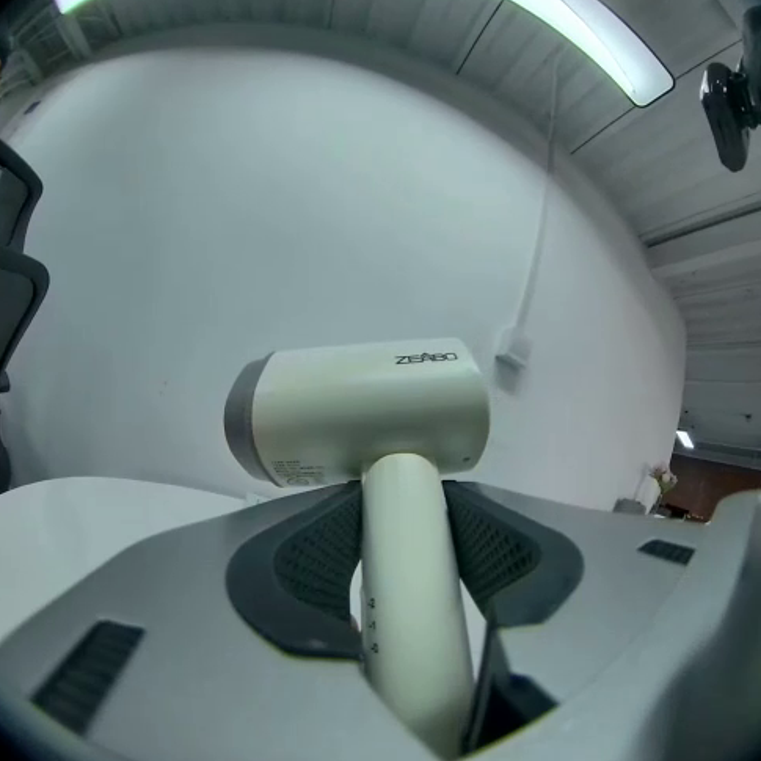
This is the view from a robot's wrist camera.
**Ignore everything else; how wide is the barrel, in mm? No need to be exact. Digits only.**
55

